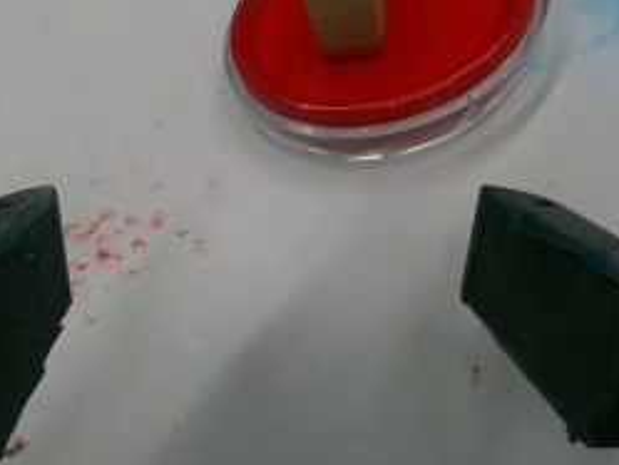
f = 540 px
please estimate depth for the stamp seen at column 344, row 1
I need it in millimetres. Answer in JSON.
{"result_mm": 120}

Tell me the distance from the viewpoint to point column 70, row 135. I need it in millimetres. Answer in JSON.
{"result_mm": 167}

Determine whether point column 349, row 88 or point column 481, row 396 is closer to the camera. Answer in JSON.
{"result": "point column 481, row 396"}

Estimate the camera's range to point column 366, row 36. I need it in millimetres. Answer in JSON.
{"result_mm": 128}

